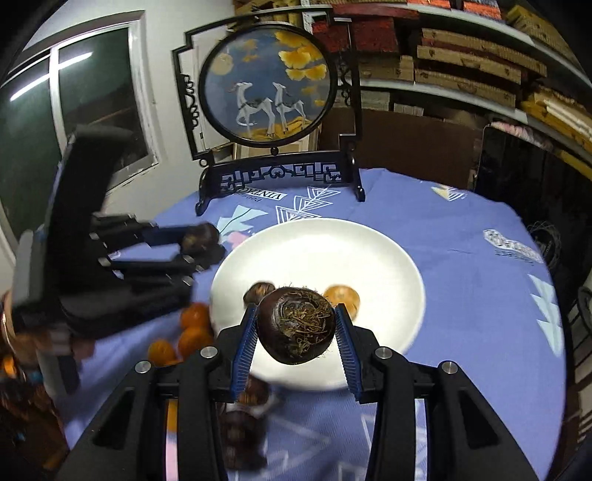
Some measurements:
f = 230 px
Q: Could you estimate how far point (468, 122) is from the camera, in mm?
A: 735 mm
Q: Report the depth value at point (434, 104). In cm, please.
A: 79.9 cm
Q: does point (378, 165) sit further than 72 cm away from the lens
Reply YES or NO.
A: YES
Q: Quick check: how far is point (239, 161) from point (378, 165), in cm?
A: 84.9 cm
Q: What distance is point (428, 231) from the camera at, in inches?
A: 14.3 in
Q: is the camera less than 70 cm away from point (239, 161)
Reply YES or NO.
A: YES
